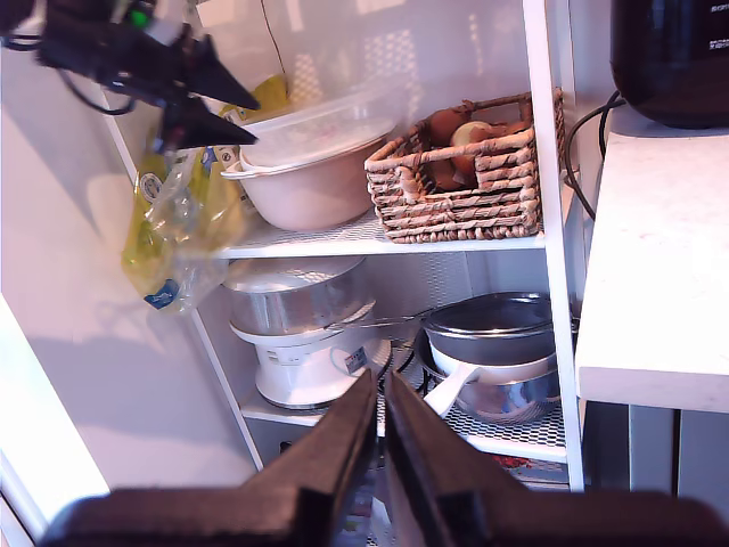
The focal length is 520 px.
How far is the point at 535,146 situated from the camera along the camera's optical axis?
1.790 feet

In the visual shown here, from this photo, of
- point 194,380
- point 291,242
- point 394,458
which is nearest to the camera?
point 394,458

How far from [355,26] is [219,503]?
90.6 cm

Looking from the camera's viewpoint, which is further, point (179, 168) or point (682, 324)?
point (179, 168)

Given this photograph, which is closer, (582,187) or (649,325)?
(649,325)

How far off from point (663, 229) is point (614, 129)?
11.29 inches

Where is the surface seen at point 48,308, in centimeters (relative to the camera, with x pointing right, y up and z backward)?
(-42.1, -4.5, -68.0)

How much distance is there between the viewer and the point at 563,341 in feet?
2.104

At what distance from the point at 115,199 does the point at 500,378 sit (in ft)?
2.032

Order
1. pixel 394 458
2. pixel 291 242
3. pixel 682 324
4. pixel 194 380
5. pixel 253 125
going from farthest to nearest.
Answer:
1. pixel 194 380
2. pixel 291 242
3. pixel 253 125
4. pixel 682 324
5. pixel 394 458

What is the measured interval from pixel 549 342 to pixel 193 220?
549 mm

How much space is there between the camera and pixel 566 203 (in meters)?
0.644

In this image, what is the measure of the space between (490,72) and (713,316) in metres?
0.660

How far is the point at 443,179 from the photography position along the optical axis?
2.042 ft

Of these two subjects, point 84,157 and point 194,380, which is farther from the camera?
point 194,380

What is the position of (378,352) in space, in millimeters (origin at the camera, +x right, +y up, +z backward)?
(14, -146, -952)

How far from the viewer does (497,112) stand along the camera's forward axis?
77.6cm

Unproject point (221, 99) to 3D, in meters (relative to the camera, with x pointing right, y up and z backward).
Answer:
(-0.163, 0.190, -0.566)

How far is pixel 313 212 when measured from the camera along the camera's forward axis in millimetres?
723

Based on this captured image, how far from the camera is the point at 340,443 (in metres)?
0.091

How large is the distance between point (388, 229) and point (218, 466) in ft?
2.043

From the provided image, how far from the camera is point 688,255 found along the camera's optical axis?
0.282 meters

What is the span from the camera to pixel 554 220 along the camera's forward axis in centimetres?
56.6
